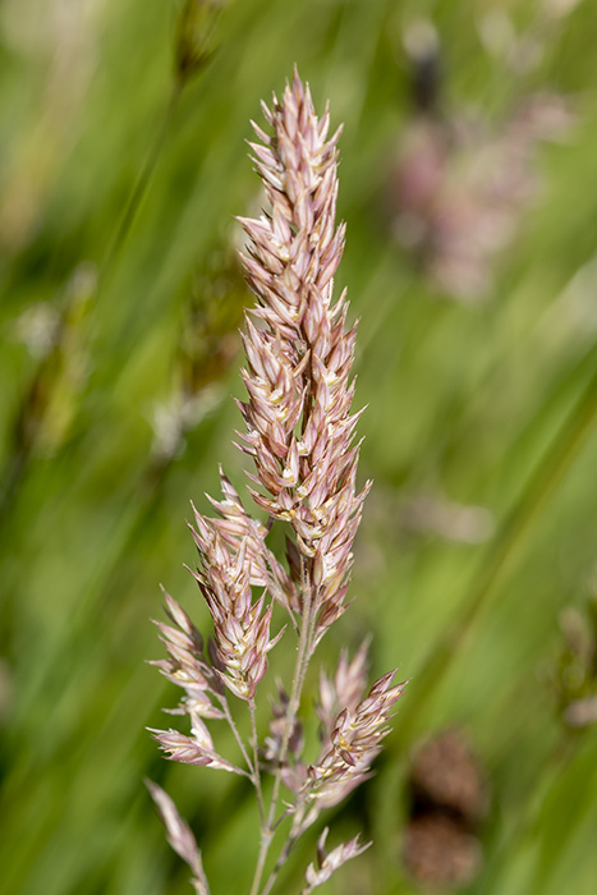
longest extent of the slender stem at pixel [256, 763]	14 mm
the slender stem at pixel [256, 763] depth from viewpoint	141 mm
